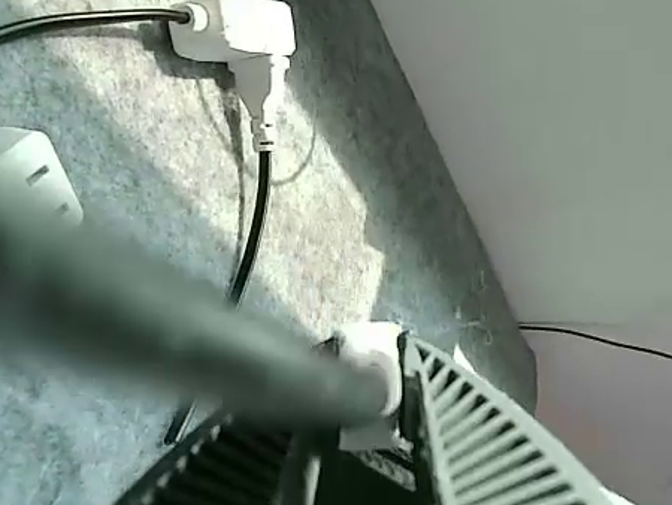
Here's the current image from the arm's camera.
Input: Say how much deeper pixel <317, 296> sits than pixel <251, 442>. A rough figure will do. Tell me briefly.
Output: From the camera, pixel <317, 296> is more distant than pixel <251, 442> by 25 cm.
Input: Looking at this photo, what's the depth of pixel <436, 109>? A rough figure will do. Tell me briefly.
Output: The distance from the camera to pixel <436, 109> is 49 cm.
Input: Where along the depth axis is pixel <324, 426>, counting from the camera? A rough figure will do. Tell me briefly.
Output: The range from the camera to pixel <324, 426> is 11 cm.
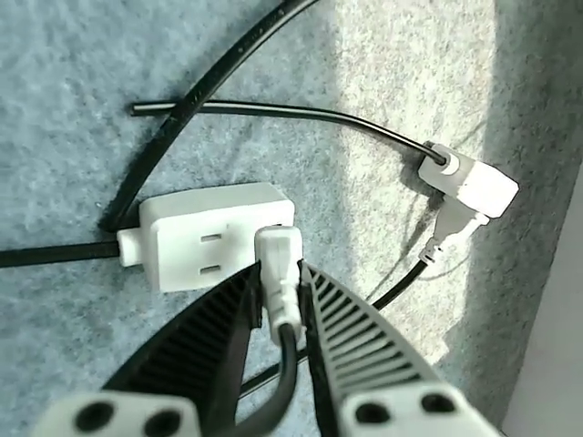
Input: Say how much deeper pixel <439, 60> sits than pixel <433, 406>. A rough figure will do. Tell me briefly.
Output: From the camera, pixel <439, 60> is more distant than pixel <433, 406> by 10 cm.
Input: Looking at this photo, what's the depth of pixel <230, 17>? A rough figure will do. Tell me briefly.
Output: The distance from the camera to pixel <230, 17> is 12 cm.
Input: Where along the depth axis is pixel <169, 88>, counting from the camera? A rough figure will do. Tell me briefly.
Output: The range from the camera to pixel <169, 88> is 12 cm.
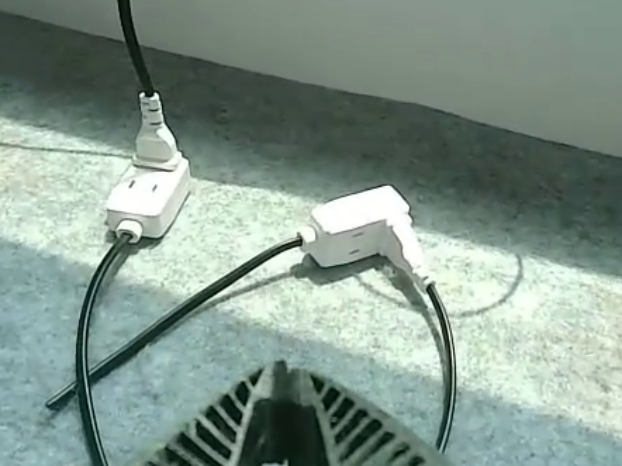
Input: Say how much deeper pixel <203, 318> sits than pixel <310, 420>. A rough figure will do. Tell me briefly.
Output: From the camera, pixel <203, 318> is more distant than pixel <310, 420> by 16 cm.
Input: Looking at this photo, what's the depth of pixel <320, 285>? A rough figure will do. Tell me briefly.
Output: The distance from the camera to pixel <320, 285> is 28 cm.
Input: Where along the depth axis is pixel <113, 183>, counting from the camera? A rough figure will do. Tell me briefly.
Output: The range from the camera to pixel <113, 183> is 32 cm.
